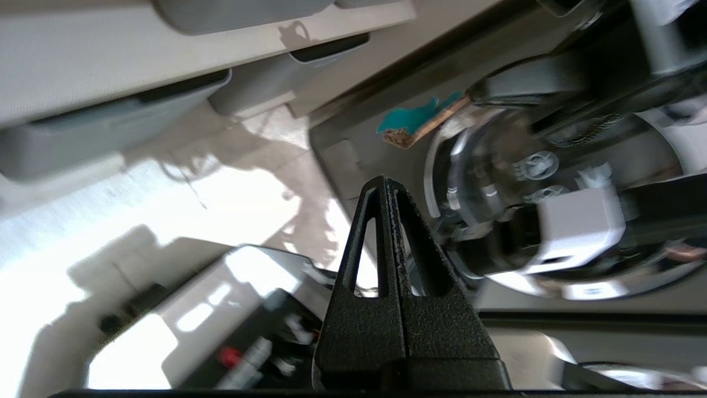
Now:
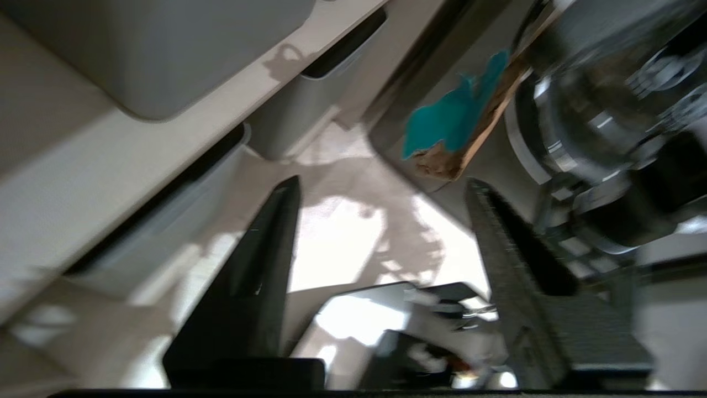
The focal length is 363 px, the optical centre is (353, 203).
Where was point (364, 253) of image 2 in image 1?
[271, 228]
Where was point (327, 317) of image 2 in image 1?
[234, 258]
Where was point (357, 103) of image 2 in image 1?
[311, 99]
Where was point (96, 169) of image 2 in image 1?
[120, 45]
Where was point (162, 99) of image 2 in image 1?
[196, 17]
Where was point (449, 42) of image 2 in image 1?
[406, 83]
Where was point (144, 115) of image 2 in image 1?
[174, 21]
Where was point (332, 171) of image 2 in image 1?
[268, 146]
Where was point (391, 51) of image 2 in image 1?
[360, 69]
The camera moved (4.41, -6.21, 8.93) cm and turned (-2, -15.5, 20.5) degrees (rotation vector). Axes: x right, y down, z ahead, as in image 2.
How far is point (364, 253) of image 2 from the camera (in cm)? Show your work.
Match in image 1: (271, 228)
Lens distortion: small
With the camera's turn undone = (271, 228) rotated by (2, 15.5, -20.5) degrees = (380, 224)
Shift in y = 224 − 253 = -29 px
Pixels from centre = 224 − 203 = 21 px
Depth = (focal length × move down − pixels from centre × move ahead) ÷ shift = (363 × (-6.21) − 21 × 8.93) ÷ (-29) = (-2254.23 − 187.53) ÷ (-29) = -2441.76 ÷ (-29) = 84.2 cm
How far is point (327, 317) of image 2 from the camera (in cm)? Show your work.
Match in image 1: (234, 258)
Lens distortion: small
With the camera's turn undone = (234, 258) rotated by (2, 15.5, -20.5) degrees = (358, 263)
Shift in y = 263 − 317 = -54 px
Pixels from centre = 263 − 203 = 60 px
Depth = (focal length × move down − pixels from centre × move ahead) ÷ shift = (363 × (-6.21) − 60 × 8.93) ÷ (-54) = (-2254.23 − 535.8) ÷ (-54) = -2790.03 ÷ (-54) = 51.7 cm
